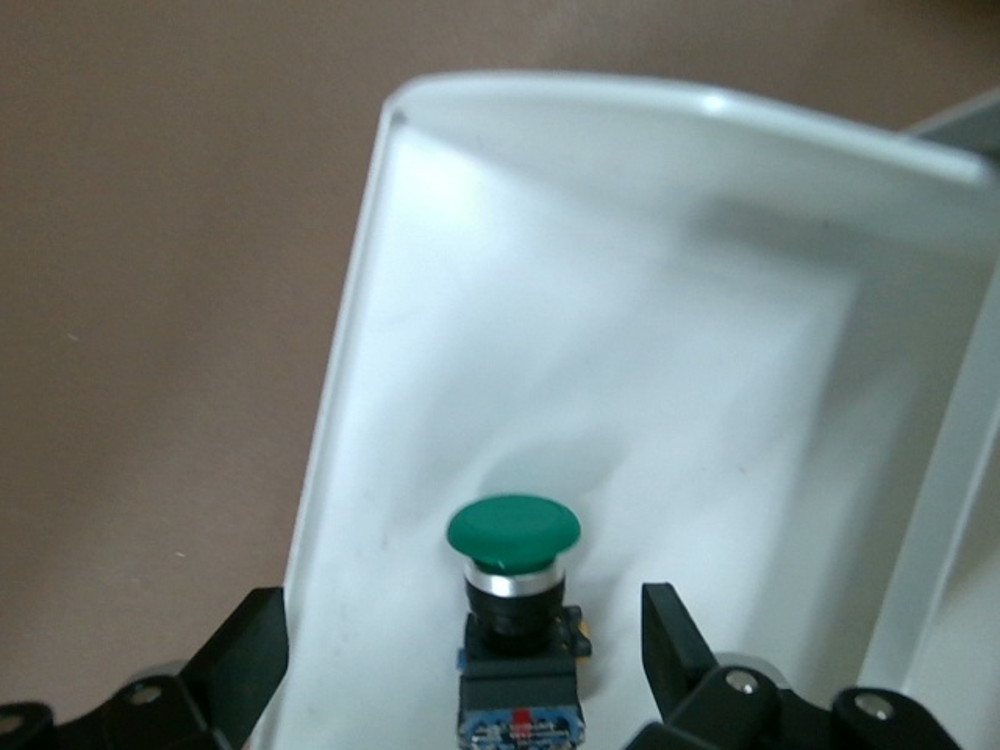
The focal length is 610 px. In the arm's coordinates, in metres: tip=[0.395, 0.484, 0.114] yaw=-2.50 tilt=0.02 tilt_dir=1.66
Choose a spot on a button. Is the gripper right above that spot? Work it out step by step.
Button: at (516, 539)
Where the gripper would land: (466, 576)
Error right in the picture ≈ 0.014 m
Error up in the picture ≈ 0.012 m
Picture right, in the arm's axes = (cos(yaw), sin(yaw)) = (cos(-2.50), sin(-2.50)) = (-0.801, -0.598)
Picture up, in the arm's axes = (-sin(yaw), cos(yaw)) = (0.598, -0.801)
Move = error right * picture right + error up * picture up = 0.014 * (-0.801, -0.598) + 0.012 * (0.598, -0.801) = (-0.004, -0.018) m
Target = tip + move = (0.395, 0.484) + (-0.004, -0.018) = (0.391, 0.466) m
Distance to move = sqrt((-0.004)^2 + (-0.018)^2) = 0.018 m
Lined up (within 0.02 m)? 0.018 < 0.02, so yes
